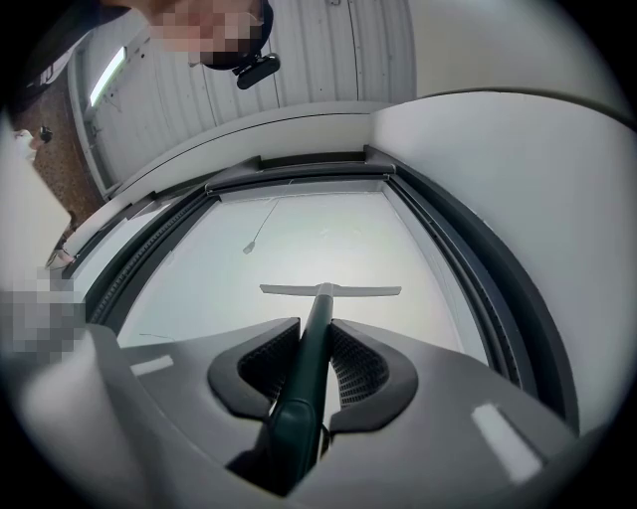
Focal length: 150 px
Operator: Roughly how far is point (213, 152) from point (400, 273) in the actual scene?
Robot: 168.5 cm
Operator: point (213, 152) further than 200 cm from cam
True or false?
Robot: false
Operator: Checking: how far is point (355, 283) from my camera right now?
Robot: 27.5 cm
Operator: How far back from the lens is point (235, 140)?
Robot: 102.1 cm
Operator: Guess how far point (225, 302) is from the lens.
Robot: 26.0 cm
